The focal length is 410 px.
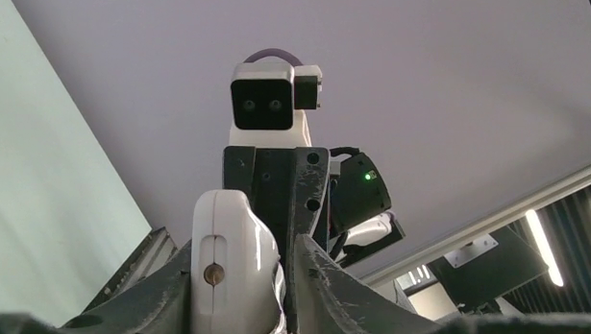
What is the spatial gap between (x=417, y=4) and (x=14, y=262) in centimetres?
76.3

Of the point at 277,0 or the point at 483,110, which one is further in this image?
the point at 483,110

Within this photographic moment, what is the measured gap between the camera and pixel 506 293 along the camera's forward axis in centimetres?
91.8

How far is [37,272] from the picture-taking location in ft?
1.343

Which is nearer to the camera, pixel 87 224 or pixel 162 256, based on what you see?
pixel 87 224

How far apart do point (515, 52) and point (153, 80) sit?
2.257ft

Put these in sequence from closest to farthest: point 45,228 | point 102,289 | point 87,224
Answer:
point 45,228, point 102,289, point 87,224

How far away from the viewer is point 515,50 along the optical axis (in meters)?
0.833

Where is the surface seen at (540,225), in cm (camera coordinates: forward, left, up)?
(301.2, -169.7, -41.0)

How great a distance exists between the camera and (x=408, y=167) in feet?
2.796

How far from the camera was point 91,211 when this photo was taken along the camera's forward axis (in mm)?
586

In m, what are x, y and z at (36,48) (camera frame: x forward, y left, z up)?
(0.682, 0.446, 0.205)

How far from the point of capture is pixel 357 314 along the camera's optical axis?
0.258 ft

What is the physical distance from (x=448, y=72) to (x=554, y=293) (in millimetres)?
2968

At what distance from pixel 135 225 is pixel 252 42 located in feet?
1.304

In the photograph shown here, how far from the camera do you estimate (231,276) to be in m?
0.105

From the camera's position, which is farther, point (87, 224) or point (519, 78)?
point (519, 78)

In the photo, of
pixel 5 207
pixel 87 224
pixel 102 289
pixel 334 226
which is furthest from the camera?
pixel 87 224

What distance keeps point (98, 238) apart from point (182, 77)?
0.351 m

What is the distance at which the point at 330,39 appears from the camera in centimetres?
79.4

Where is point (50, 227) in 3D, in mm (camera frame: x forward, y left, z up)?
(470, 297, -73)

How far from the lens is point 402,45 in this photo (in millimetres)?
810

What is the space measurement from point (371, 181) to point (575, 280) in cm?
322.1
